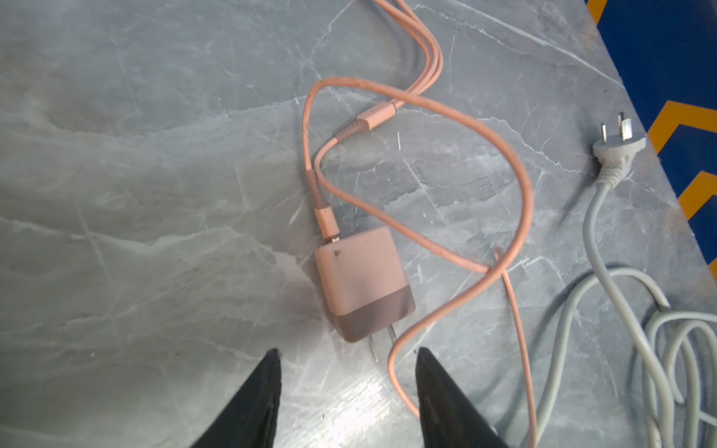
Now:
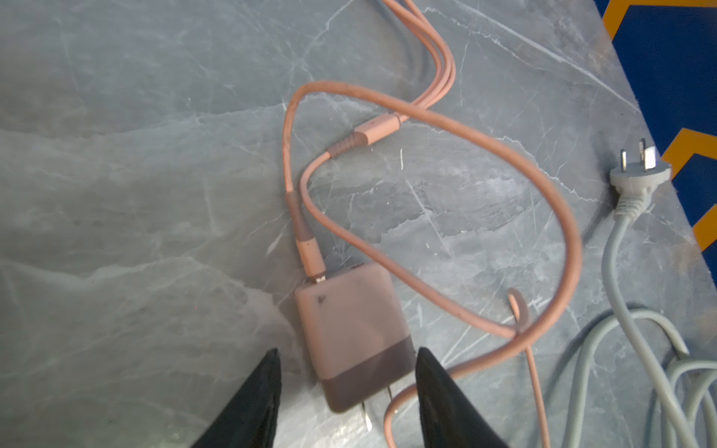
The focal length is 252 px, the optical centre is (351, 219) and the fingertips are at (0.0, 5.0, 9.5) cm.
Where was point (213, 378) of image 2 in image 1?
[253, 322]
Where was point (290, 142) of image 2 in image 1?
[308, 129]
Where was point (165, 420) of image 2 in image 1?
[218, 354]
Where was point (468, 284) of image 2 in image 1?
[461, 247]
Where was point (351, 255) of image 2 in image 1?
[358, 224]
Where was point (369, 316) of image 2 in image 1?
[375, 267]
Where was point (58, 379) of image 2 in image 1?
[138, 321]
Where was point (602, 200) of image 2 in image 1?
[586, 171]
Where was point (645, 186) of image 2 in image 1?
[623, 155]
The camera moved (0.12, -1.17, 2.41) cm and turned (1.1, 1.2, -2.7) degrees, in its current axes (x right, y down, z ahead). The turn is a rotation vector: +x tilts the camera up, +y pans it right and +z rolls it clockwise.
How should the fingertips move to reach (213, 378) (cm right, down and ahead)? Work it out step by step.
Same point in image 1: (253, 322)
Lens distortion: small
Without the rotation = (253, 322) rotated by (-1.1, -1.2, 2.7) degrees = (241, 324)
Parallax in y = 324 - 378 = -54 px
Pixels from centre = 324 - 219 = 105 px
Depth = (focal length * move down - pixels from centre * move ahead) / parallax = (252 * (-1.17) - 105 * 2.41) / (-54) = (-294.84 - 253.05) / (-54) = -547.89 / (-54) = 10.1 cm
Right of the camera ~ -5.5 cm
Down from the camera ~ 6.0 cm
From the fingertips = (right, down, depth) - fingertips = (-5.5, 6.0, 10.1) - (0.0, 5.0, 9.5) = (-5.5, 1.0, 0.6) cm
Would closing now pinch that exact spot? no
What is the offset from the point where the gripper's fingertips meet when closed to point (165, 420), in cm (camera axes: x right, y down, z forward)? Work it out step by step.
Same point in image 1: (218, 354)
Lens distortion: small
Without the rotation = (218, 354) rotated by (-1.1, -1.2, 2.7) degrees = (203, 355)
Parallax in y = 355 - 420 = -65 px
Pixels from centre = 355 - 219 = 136 px
Depth = (focal length * move down - pixels from centre * move ahead) / parallax = (252 * (-1.17) - 136 * 2.41) / (-65) = (-294.84 - 327.76) / (-65) = -622.6 / (-65) = 9.6 cm
Right of the camera ~ -7.1 cm
Down from the camera ~ 7.2 cm
From the fingertips = (right, down, depth) - fingertips = (-7.1, 7.2, 9.6) - (0.0, 5.0, 9.5) = (-7.1, 2.2, 0.1) cm
Would closing now pinch that exact spot? no
